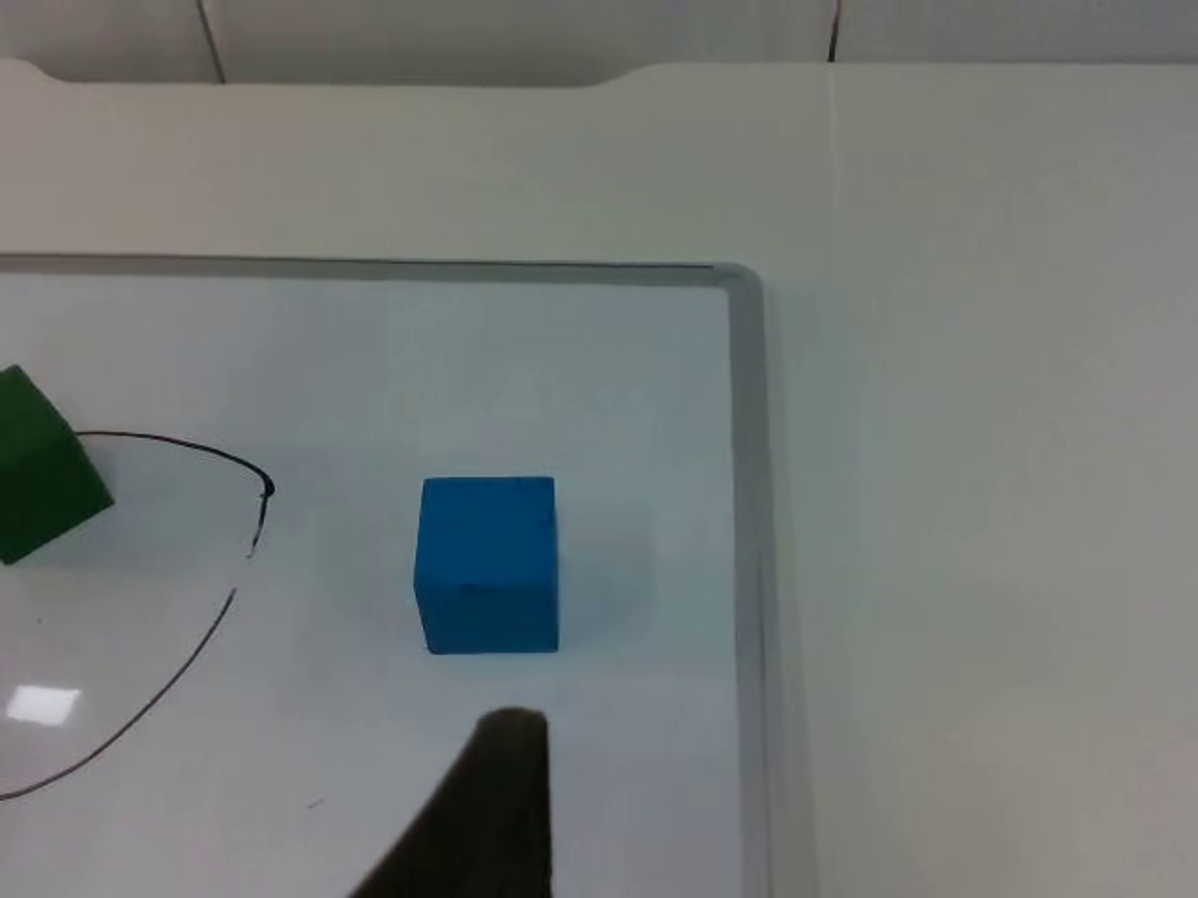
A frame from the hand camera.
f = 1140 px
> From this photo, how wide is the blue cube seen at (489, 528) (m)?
About 0.049 m.
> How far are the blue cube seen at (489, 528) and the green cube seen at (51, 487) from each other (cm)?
Estimated: 18.8 cm.
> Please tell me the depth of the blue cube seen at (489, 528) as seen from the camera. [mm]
Its depth is about 403 mm.
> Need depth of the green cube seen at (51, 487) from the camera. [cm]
45.9 cm, roughly.
